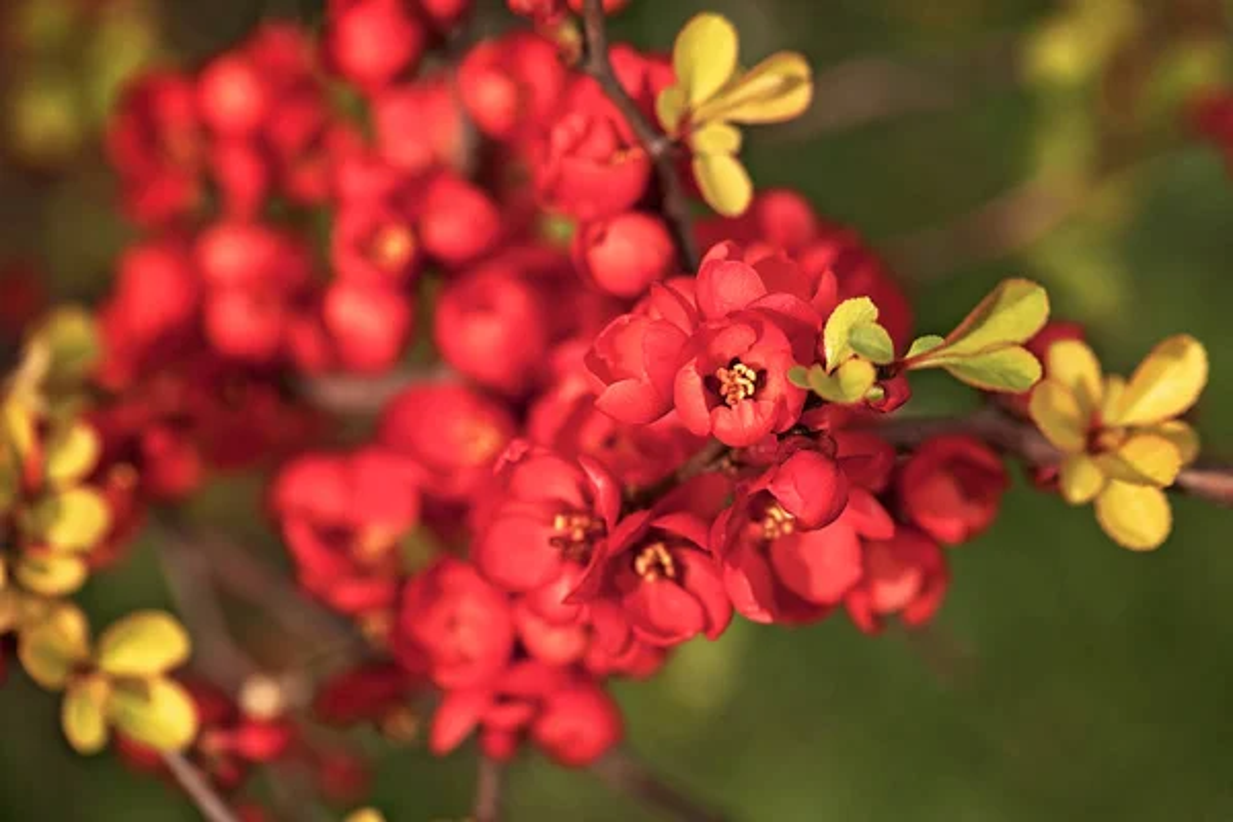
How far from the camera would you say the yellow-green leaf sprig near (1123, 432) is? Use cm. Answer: 36.9 cm
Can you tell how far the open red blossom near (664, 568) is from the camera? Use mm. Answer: 370 mm
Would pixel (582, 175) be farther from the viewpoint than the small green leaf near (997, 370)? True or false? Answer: true
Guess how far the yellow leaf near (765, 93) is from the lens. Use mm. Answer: 384 mm
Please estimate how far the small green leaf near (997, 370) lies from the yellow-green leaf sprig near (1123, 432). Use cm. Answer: 4.9 cm
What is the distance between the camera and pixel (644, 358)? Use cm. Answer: 33.9 cm
